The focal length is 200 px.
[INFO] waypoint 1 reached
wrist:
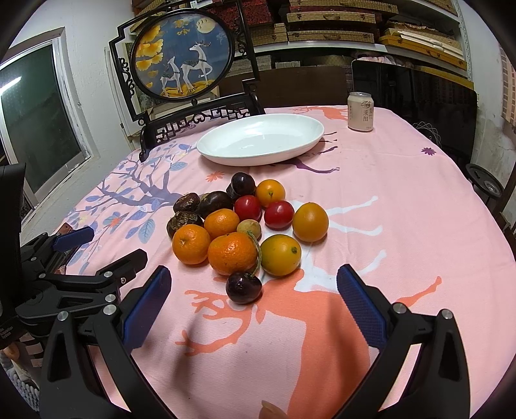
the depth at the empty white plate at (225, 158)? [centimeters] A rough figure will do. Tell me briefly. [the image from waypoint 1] Roughly 29 centimeters from the viewpoint.
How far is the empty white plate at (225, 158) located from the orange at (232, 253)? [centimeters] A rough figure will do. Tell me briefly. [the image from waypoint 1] Around 18 centimeters, point to point.
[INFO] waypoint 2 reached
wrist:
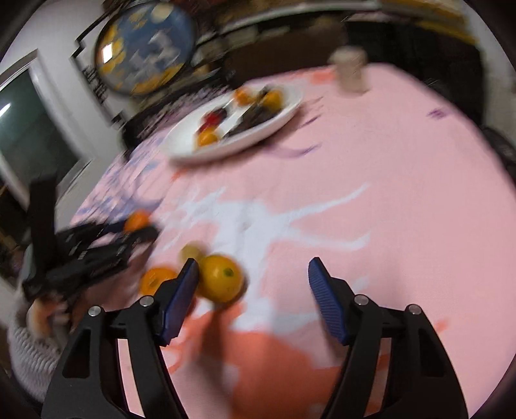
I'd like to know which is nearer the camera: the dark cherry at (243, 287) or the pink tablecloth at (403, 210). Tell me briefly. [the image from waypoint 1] I'd say the dark cherry.
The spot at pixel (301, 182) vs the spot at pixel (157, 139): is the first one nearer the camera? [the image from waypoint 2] yep
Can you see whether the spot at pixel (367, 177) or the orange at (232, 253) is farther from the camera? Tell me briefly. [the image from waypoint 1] My answer is the spot at pixel (367, 177).
